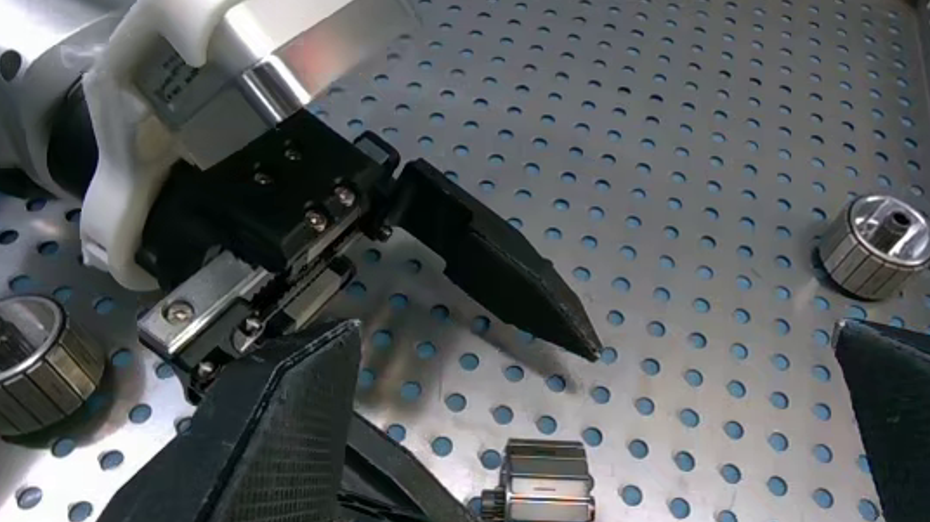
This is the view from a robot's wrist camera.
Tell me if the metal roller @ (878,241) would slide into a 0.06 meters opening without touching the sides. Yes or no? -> yes
